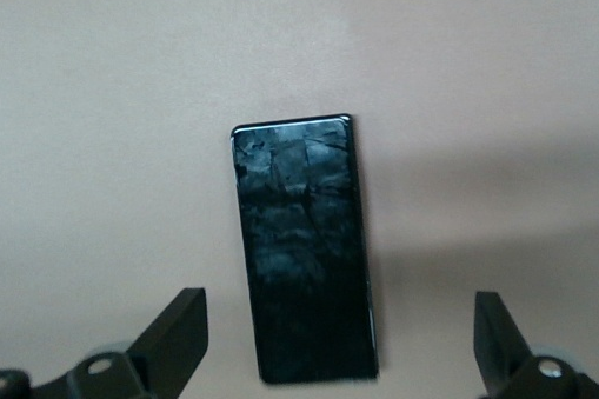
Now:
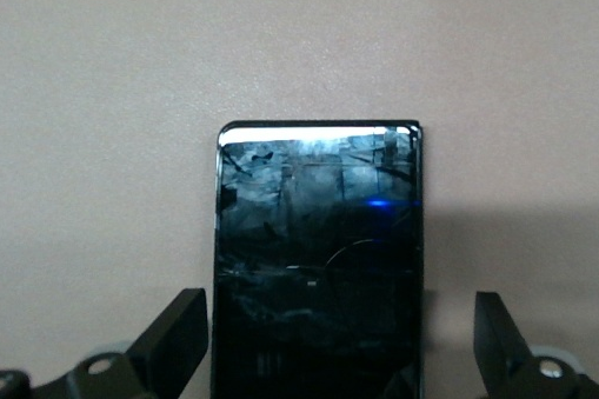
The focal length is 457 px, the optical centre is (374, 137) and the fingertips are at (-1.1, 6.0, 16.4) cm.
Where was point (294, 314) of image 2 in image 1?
[289, 233]
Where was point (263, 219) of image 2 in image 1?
[263, 181]
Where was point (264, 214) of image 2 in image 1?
[264, 179]
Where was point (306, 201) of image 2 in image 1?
[287, 169]
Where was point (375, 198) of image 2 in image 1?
[327, 162]
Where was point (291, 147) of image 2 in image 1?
[274, 138]
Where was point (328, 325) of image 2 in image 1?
[309, 237]
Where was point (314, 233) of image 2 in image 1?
[294, 187]
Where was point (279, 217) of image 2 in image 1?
[272, 179]
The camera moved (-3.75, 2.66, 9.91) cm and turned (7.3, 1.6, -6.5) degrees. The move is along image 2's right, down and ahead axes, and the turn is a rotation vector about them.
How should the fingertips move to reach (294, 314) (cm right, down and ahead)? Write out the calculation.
Same point in image 1: (289, 233)
Lens distortion: small
With the camera's turn undone = (289, 233) rotated by (-7.3, -1.6, 6.5) degrees = (258, 285)
Shift in x = 258 − 294 = -36 px
Pixels from centre = 258 − 374 = -116 px
Depth = (focal length × move right − pixels from centre × move ahead) / shift = (457 × (-3.75) − (-116) × 9.91) / (-36) = (-1713.75 − (-1149.56)) / (-36) = -564.19 / (-36) = 15.7 cm
Right of the camera = (x − centre x) × depth / focal length = (294 − 374) × 15.7 / 457 = -2.7 cm
Down from the camera = (y − centre y) × depth / focal length = (314 − 137) × 15.7 / 457 = 6.1 cm
Offset = (right, down, depth) − fingertips = (-2.7, 6.1, 15.7) − (-1.1, 6.0, 16.4) = (-1.6, 0.1, -0.7) cm
Would closing now pinch that exact spot? yes
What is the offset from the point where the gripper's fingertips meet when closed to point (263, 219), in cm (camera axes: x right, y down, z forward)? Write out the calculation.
Same point in image 1: (263, 181)
Lens distortion: small
With the camera's turn undone = (263, 181) rotated by (-7.3, -1.6, 6.5) degrees = (239, 227)
Shift in x = 239 − 263 = -24 px
Pixels from centre = 239 − 374 = -135 px
Depth = (focal length × move right − pixels from centre × move ahead) / shift = (457 × (-3.75) − (-135) × 9.91) / (-24) = (-1713.75 − (-1337.85)) / (-24) = -375.9 / (-24) = 15.7 cm
Right of the camera = (x − centre x) × depth / focal length = (263 − 374) × 15.7 / 457 = -3.8 cm
Down from the camera = (y − centre y) × depth / focal length = (219 − 137) × 15.7 / 457 = 2.8 cm
Offset = (right, down, depth) − fingertips = (-3.8, 2.8, 15.7) − (-1.1, 6.0, 16.4) = (-2.7, -3.2, -0.7) cm
Would closing now pinch that exact spot? no
